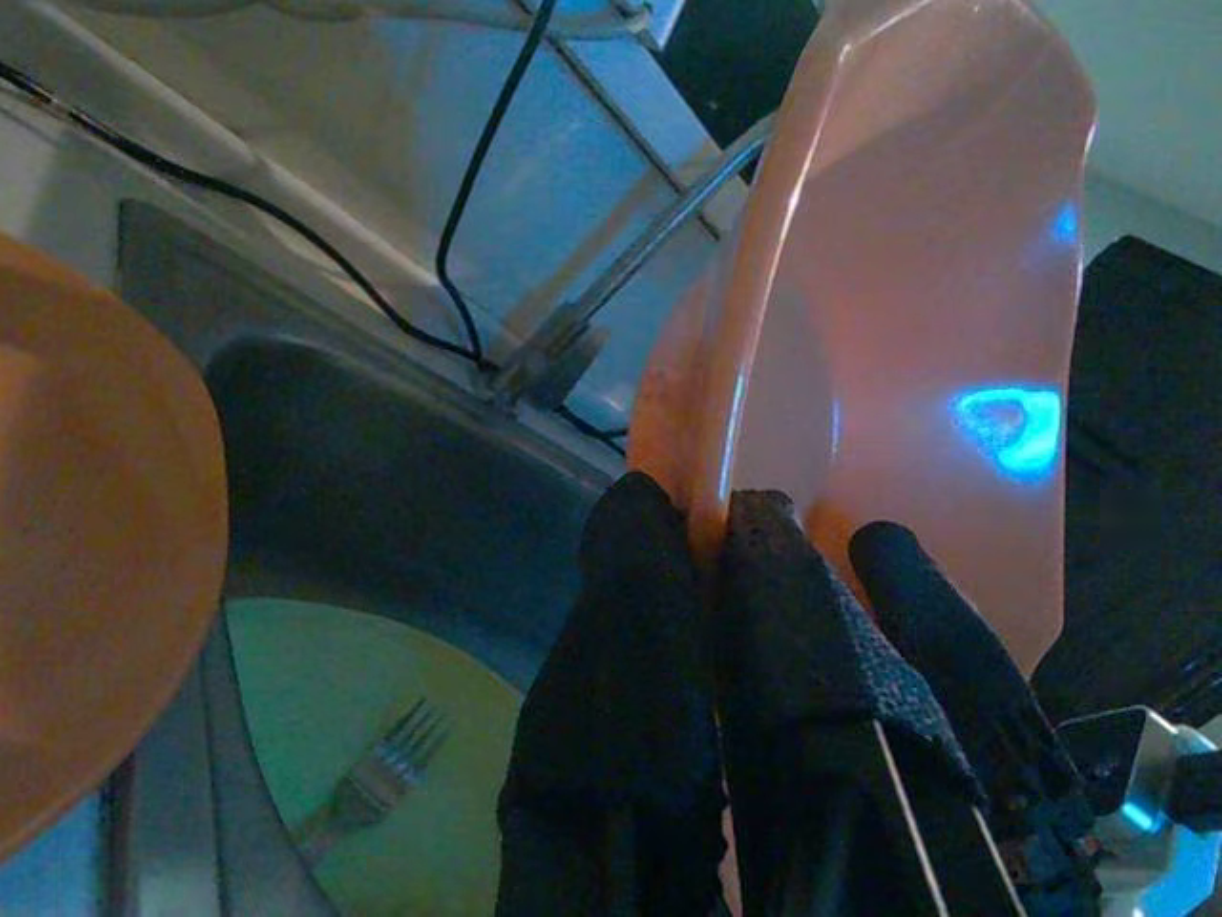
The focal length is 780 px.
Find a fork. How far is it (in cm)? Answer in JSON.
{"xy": [384, 767], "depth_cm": 37.2}
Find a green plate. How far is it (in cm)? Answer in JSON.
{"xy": [449, 812], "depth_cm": 37.6}
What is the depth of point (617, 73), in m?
0.49
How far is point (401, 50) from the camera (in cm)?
43.2
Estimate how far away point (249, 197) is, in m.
0.44
